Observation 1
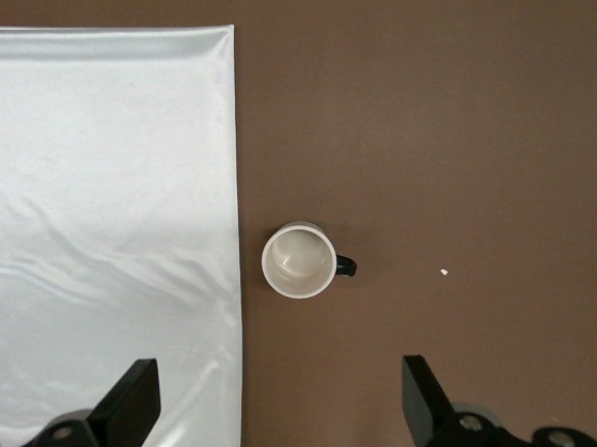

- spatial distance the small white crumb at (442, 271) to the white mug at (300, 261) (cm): 21.1
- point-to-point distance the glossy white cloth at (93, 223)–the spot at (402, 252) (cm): 45.7
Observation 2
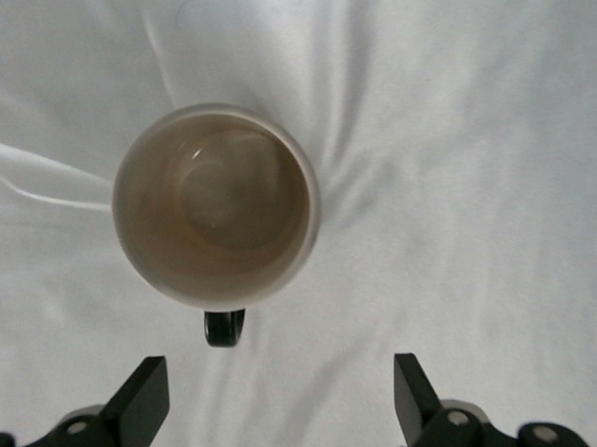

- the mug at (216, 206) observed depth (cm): 26.9
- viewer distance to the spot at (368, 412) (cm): 29.5
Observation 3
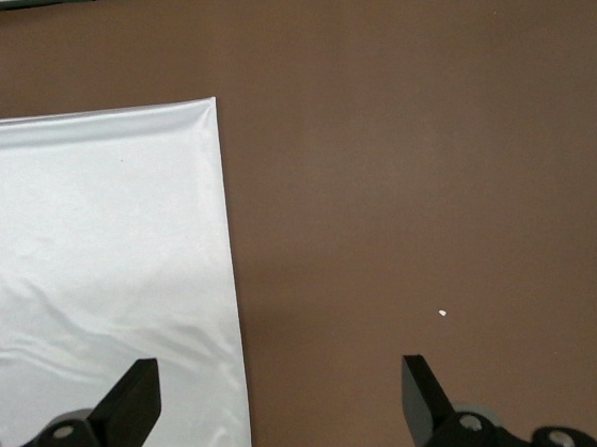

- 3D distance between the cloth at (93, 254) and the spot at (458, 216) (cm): 54.8
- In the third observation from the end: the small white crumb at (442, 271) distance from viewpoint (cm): 60.9
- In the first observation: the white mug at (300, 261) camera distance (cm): 61.3
